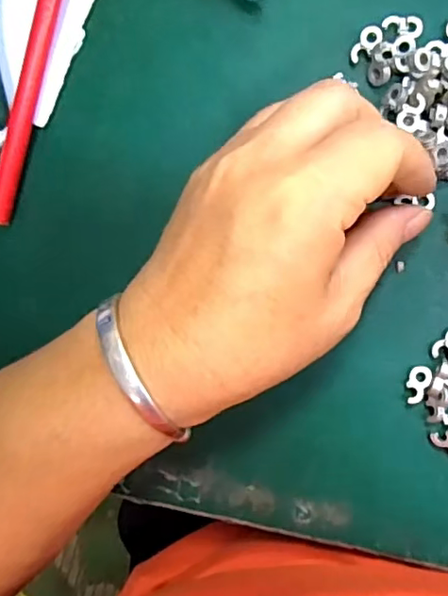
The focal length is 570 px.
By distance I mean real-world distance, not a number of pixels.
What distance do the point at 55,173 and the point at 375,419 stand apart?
16.7cm

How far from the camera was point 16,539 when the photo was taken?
0.200 metres

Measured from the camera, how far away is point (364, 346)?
0.229 m

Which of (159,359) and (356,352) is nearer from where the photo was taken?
(159,359)

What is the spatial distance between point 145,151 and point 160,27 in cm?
5.0

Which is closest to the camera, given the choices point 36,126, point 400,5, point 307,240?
point 307,240

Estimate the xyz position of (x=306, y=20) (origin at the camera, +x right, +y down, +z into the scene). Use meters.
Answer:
(0.033, -0.110, 0.227)

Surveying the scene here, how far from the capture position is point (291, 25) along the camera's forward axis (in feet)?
0.747

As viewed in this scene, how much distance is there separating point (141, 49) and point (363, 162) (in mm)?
123

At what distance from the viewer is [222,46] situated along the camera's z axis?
0.758 feet

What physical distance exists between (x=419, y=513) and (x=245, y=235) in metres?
0.145

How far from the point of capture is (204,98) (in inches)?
9.14

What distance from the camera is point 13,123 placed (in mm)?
240

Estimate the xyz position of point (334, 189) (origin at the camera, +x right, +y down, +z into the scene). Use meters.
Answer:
(0.031, -0.031, 0.159)

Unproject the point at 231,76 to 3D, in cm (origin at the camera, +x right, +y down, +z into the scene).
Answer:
(0.4, -8.8, 23.0)

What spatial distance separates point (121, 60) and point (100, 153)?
0.039m

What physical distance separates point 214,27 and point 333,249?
0.396 feet

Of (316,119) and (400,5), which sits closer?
(316,119)

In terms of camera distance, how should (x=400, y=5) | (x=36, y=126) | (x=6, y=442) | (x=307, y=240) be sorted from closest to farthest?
1. (x=307, y=240)
2. (x=6, y=442)
3. (x=400, y=5)
4. (x=36, y=126)

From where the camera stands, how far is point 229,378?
0.173 meters

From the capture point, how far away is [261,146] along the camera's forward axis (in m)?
0.172

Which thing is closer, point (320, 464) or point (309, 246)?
point (309, 246)

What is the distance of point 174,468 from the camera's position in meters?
0.245
